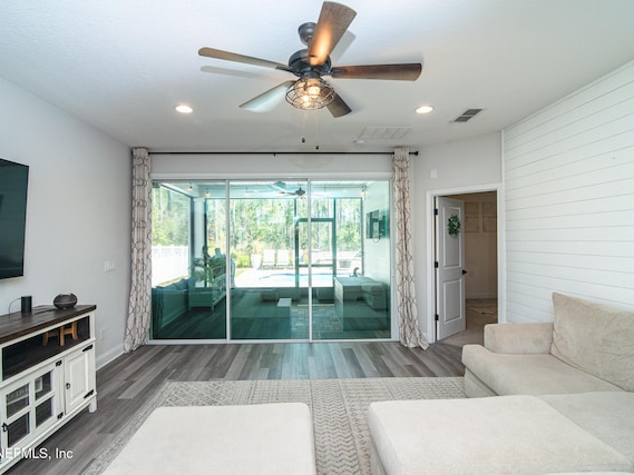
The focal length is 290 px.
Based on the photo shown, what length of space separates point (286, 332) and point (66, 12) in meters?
3.94

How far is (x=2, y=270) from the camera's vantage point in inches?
84.9

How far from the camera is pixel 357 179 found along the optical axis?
4.38 meters

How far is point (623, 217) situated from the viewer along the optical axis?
2.41 metres

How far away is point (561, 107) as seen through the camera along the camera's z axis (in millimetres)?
2924

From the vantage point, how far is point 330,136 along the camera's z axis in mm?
3731

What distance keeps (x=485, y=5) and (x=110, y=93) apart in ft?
9.47

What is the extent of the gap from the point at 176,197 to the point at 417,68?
3.65 m

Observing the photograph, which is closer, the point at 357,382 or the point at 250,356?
the point at 357,382

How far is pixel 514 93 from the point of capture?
2768 millimetres

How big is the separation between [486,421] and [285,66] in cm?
224

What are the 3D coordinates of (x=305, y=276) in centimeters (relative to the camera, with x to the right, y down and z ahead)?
(-18, 58, 439)

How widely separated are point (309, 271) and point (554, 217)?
291cm

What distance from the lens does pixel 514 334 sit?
2.61 meters

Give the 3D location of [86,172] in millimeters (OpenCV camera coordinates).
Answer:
(-2564, -717, 3171)

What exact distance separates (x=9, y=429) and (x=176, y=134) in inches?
119

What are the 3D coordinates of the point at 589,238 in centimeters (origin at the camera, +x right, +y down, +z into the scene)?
(239, 1, 269)

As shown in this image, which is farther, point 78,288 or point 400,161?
point 400,161

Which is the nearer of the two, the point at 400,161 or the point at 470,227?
the point at 400,161

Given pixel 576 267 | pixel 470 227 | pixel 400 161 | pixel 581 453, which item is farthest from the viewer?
pixel 470 227

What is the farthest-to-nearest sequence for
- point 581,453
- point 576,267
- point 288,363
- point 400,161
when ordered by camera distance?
1. point 400,161
2. point 288,363
3. point 576,267
4. point 581,453

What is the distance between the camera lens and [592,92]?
8.63ft

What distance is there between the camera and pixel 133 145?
3.89 m
